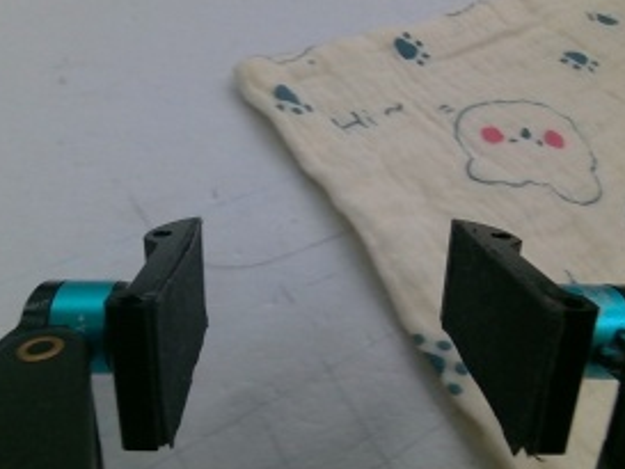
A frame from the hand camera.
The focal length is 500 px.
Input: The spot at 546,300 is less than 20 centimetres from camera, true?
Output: yes
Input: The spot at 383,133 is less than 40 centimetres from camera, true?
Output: yes
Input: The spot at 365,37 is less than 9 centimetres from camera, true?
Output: no
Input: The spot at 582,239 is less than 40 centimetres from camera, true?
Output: yes
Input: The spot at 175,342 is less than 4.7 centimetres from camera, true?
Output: no
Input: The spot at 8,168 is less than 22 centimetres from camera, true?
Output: yes
